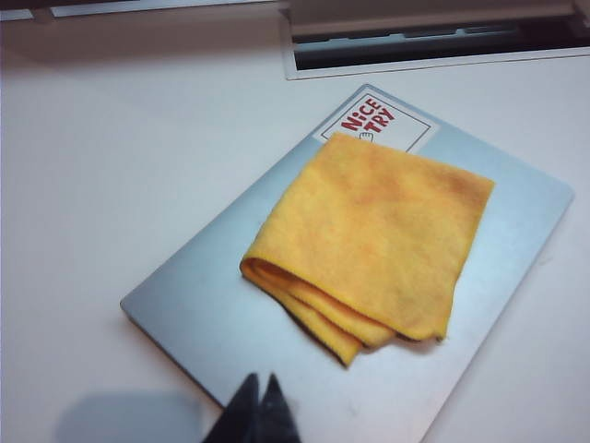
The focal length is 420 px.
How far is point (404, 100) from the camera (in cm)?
46.0
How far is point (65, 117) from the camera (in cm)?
45.2
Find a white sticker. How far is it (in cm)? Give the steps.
Pixel: (373, 117)
Edge pixels: (337, 114), (437, 125)
Size in the image = √((437 − 337)² + (125 − 114)²) = 101 px
Actual size ≈ 9.8 cm
Depth = focal length × actual size / size in the image = 420 × 9.8 / 101 = 40.8 cm
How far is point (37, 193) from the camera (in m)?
0.400
